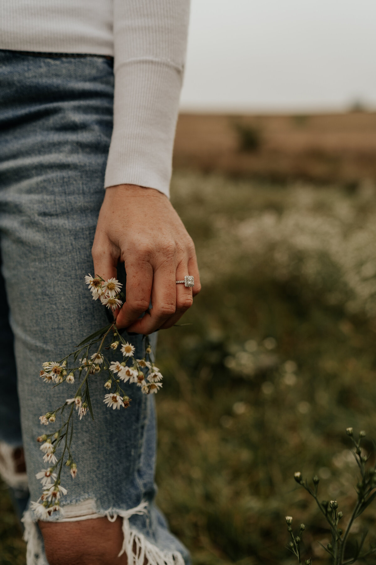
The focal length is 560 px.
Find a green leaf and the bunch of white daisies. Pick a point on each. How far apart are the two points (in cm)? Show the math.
Green leaf: pixel (89, 401), depth ≈ 53.5 cm
Bunch of white daisies: pixel (82, 393), depth ≈ 58.5 cm
Offset in the image plane ≈ 1.6 cm
Depth offset = 58.5 − 53.5 = 5.0 cm
Distance = √(offset in the image plane² + depth offset²) = √(1.6² + 5.0²) = 5.2 cm
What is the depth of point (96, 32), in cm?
63.6
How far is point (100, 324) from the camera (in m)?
0.60
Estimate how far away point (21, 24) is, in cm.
60.3
